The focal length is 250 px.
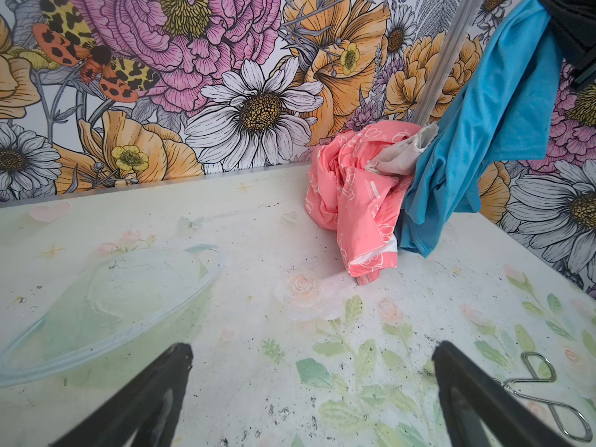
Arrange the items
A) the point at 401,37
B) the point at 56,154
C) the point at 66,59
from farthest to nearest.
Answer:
the point at 401,37 → the point at 56,154 → the point at 66,59

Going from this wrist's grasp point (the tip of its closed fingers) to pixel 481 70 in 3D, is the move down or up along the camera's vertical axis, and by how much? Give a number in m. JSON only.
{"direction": "up", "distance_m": 0.217}

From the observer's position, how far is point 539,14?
0.828 feet

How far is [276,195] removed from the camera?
0.586 meters

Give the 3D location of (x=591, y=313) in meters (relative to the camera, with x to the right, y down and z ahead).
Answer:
(0.589, 0.168, 0.474)

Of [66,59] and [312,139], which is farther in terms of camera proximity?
[312,139]

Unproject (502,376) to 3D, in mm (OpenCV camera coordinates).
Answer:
(309, 215, 366)

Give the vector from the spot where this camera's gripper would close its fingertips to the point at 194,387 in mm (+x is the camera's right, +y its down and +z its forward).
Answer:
(-126, 132, 215)

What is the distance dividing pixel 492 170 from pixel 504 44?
0.535 meters

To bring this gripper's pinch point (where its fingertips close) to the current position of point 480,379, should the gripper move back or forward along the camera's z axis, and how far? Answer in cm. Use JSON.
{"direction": "back", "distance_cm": 2.3}

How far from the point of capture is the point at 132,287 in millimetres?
384

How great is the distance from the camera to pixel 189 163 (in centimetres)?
59.0

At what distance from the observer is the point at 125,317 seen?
35.4 centimetres

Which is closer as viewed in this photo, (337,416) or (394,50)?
(337,416)

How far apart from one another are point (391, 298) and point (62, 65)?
2.077 ft

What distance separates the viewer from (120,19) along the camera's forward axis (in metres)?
0.398

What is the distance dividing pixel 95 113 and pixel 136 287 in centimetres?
30.4

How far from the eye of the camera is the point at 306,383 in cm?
32.6

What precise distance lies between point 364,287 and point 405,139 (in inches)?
9.56

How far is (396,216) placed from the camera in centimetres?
38.7

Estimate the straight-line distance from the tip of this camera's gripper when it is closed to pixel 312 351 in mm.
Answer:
285

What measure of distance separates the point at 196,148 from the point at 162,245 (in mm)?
233

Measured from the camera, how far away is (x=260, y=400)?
308mm

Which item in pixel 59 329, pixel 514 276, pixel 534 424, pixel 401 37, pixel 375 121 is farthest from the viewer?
pixel 375 121

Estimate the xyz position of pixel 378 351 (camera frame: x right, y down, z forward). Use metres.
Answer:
(0.119, 0.174, 0.366)

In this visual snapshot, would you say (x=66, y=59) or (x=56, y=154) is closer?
(x=66, y=59)

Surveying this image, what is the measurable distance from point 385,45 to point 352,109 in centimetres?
16.3
